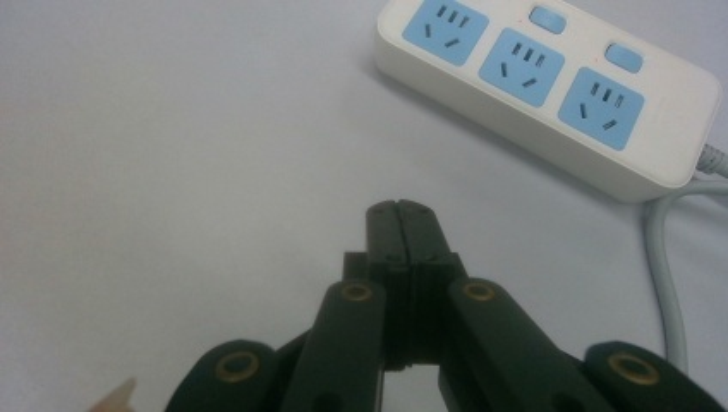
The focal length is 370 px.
Between the surface at <462, 330> and the white table located at <172, 129>, what's closest to the camera? The surface at <462, 330>
need distance the white power strip located at <550, 95> to the surface at <153, 160>
[cm] ~20.2 cm
How far apart are the surface at <653, 88> and the white table located at <172, 129> in real space, point to point? [cm] ~24.5 cm
Guess how far the surface at <90, 93> is from the lens. [cm] ~20.3 cm
distance from camera to the surface at <335, 218>? [cm] ~18.9 cm
Between the surface at <194, 217> and the surface at <560, 249>, what's the distance? [cm] ~18.6 cm
What's the range from the camera to the white power strip located at <550, 95>? [cm] ~17.8 cm
